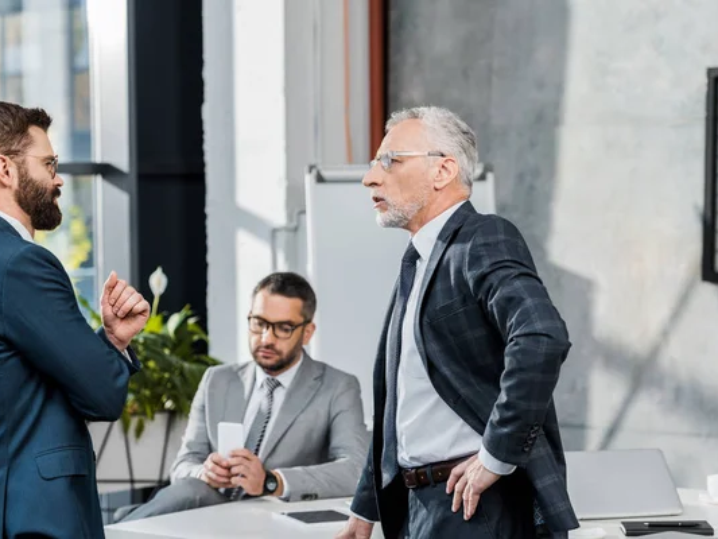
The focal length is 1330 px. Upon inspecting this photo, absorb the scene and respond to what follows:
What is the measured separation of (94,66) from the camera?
6.03 m

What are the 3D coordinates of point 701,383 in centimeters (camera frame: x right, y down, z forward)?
(131, 44, 514)

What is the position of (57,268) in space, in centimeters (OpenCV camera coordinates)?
(-52, 0, 232)

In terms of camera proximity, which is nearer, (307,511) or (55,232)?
(307,511)

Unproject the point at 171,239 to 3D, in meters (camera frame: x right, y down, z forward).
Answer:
(-0.86, -0.14, 6.12)

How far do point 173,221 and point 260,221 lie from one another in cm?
64

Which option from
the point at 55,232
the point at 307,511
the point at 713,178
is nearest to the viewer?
the point at 307,511

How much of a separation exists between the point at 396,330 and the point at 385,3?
3494 millimetres

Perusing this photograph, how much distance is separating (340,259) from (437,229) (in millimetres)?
2420

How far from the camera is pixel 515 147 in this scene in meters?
5.54

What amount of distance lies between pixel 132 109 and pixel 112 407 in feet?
12.5

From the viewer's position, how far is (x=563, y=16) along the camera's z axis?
5.44 metres

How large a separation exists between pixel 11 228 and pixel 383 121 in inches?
144

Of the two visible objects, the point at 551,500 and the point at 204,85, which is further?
the point at 204,85

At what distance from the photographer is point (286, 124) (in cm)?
557

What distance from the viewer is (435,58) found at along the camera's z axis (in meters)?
5.78

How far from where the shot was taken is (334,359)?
507cm

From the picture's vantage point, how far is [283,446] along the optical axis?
4002mm

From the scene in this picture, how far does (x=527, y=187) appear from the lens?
550 centimetres

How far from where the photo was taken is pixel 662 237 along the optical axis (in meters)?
5.21

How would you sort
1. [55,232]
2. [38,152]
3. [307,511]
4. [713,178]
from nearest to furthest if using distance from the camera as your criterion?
1. [38,152]
2. [307,511]
3. [713,178]
4. [55,232]

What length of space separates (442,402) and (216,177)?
11.2 feet
